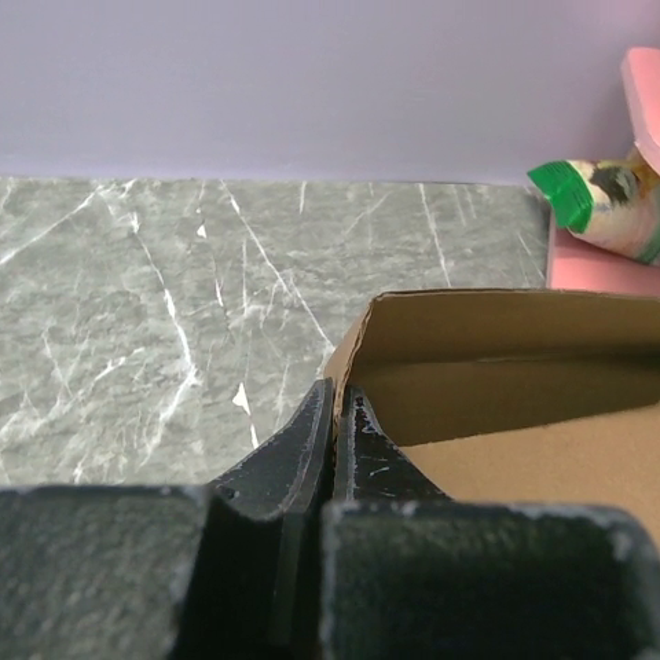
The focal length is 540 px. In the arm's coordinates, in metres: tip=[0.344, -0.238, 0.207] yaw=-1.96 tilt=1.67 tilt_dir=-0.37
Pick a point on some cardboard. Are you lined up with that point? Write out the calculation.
Cardboard: at (657, 409)
Spot straight below the gripper: (263, 627)
Offset right in the picture: about 0.137 m
Offset up in the picture: about 0.043 m
Picture right, in the arm's axes = (cos(yaw), sin(yaw)) = (cos(-1.96), sin(-1.96)) = (-0.379, -0.925)
Picture up, in the arm's axes = (-sin(yaw), cos(yaw)) = (0.925, -0.379)
Move = offset right * picture right + offset up * picture up = 0.137 * (-0.379, -0.925) + 0.043 * (0.925, -0.379) = (-0.012, -0.143) m
Goal = tip + move = (0.344, -0.238) + (-0.012, -0.143) = (0.332, -0.381) m
Distance to move = sqrt((-0.012)^2 + (-0.143)^2) = 0.144 m
Lined up (within 0.02 m)? 0.144 >= 0.02, so no
